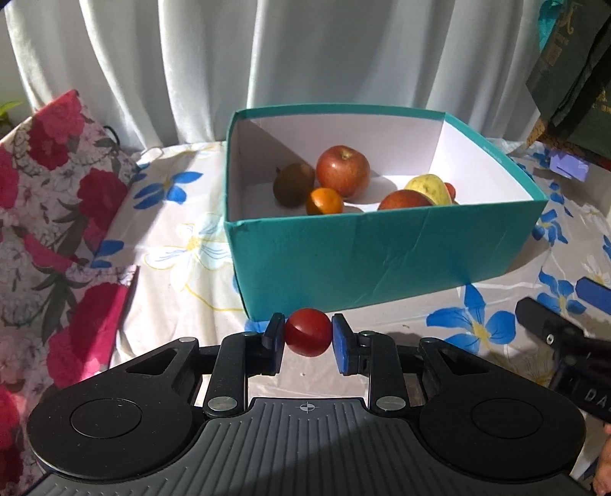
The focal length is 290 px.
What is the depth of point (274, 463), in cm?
4.4
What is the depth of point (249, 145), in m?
0.327
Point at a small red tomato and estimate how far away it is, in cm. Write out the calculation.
Pixel: (308, 331)
Opposite edges: (308, 308), (308, 356)
Apparent size = 356 - 308 = 48 px
True size ≈ 2.3 cm
Distance = focal length · true size / apparent size = 290 · 2.3 / 48 = 13.9 cm
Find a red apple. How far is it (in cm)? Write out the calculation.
Pixel: (342, 169)
Opposite edges: (319, 157), (368, 184)
Apparent size = √((368 - 319)² + (184 - 157)²) = 56 px
True size ≈ 6.5 cm
Distance = focal length · true size / apparent size = 290 · 6.5 / 56 = 33.7 cm
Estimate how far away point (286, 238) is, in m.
0.167
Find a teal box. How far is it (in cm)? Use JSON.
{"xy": [359, 257], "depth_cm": 19.2}
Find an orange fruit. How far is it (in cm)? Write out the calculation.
Pixel: (323, 200)
Opposite edges: (306, 201), (342, 200)
Apparent size = √((342 - 306)² + (201 - 200)²) = 36 px
True size ≈ 3.8 cm
Distance = focal length · true size / apparent size = 290 · 3.8 / 36 = 30.6 cm
